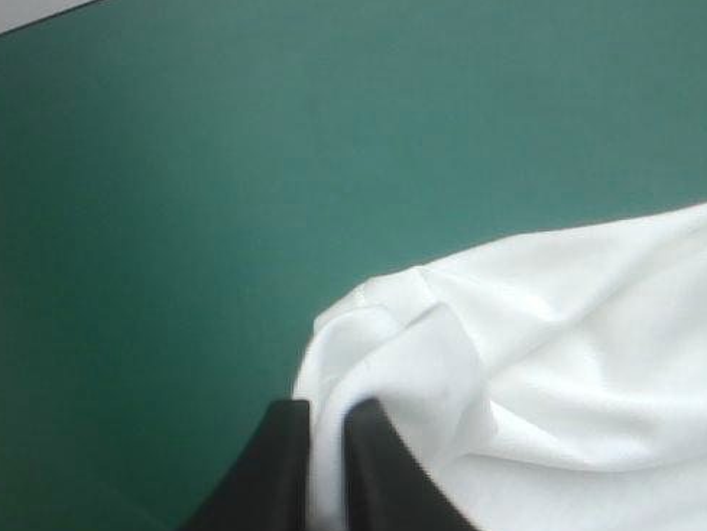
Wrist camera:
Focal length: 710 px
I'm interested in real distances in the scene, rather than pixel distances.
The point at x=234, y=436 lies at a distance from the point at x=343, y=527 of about 16.0 centimetres.
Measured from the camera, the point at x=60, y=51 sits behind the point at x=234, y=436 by 8.2 centimetres.
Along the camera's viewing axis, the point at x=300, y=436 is 10.1 centimetres out.
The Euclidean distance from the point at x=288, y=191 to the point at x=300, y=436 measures 21.3 centimetres.
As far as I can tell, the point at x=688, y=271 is 24.5 centimetres from the camera.
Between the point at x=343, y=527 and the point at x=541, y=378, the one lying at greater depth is the point at x=541, y=378.
